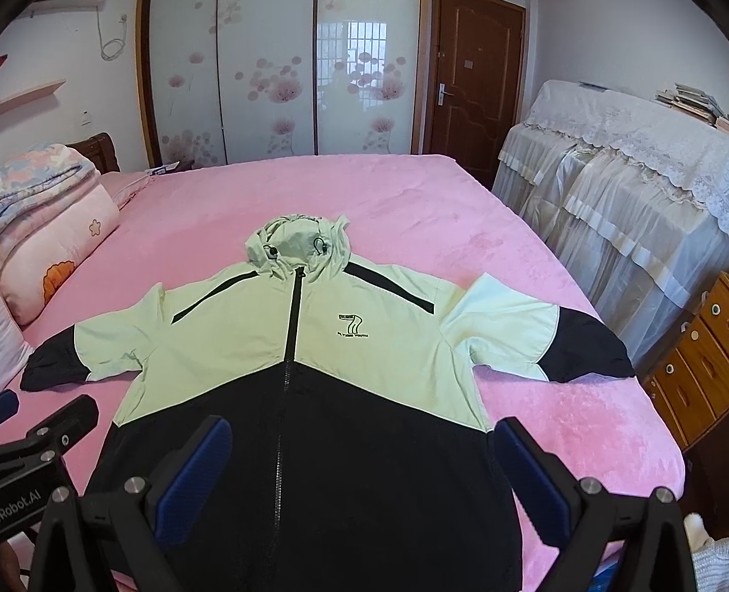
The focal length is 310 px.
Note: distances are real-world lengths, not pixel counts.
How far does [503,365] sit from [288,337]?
0.331 metres

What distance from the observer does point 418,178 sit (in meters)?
1.167

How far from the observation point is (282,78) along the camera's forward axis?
67.37 inches

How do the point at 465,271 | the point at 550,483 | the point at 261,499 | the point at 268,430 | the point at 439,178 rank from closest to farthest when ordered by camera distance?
the point at 550,483 < the point at 261,499 < the point at 268,430 < the point at 465,271 < the point at 439,178

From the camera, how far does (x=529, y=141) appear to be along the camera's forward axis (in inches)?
57.30

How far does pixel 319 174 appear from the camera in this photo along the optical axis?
1.205 metres

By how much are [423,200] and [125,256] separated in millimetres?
947

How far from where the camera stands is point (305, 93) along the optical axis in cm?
179.7

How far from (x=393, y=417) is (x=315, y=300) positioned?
268mm

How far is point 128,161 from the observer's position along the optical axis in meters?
1.626

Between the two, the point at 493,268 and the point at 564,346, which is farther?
the point at 493,268

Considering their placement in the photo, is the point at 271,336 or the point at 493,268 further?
the point at 493,268

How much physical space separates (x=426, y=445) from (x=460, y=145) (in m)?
2.887

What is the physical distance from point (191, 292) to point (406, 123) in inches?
77.76

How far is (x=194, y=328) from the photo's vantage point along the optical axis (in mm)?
478

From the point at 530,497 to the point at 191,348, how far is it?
0.501 metres

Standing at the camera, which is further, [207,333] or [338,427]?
[207,333]

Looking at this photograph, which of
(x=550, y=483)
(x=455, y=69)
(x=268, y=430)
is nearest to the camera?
(x=550, y=483)

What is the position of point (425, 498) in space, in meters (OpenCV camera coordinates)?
(0.069, 0.220, 0.282)

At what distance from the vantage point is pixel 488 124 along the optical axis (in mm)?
2445

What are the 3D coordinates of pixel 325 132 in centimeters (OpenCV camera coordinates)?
(-26.9, -117.5, 198.9)

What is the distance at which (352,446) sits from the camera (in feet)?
1.095

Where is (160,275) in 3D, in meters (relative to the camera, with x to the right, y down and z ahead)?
(-0.490, -0.061, 0.635)
